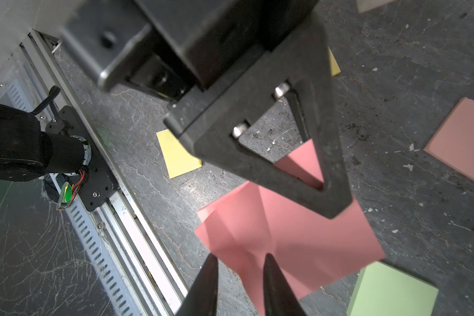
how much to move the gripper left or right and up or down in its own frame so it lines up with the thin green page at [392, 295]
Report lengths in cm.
You'd move 18.5cm to the right and 15.9cm down.
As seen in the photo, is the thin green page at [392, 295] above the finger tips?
No.
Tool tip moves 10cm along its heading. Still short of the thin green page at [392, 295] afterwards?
No.
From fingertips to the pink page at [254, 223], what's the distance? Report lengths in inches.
Estimated at 0.7in.
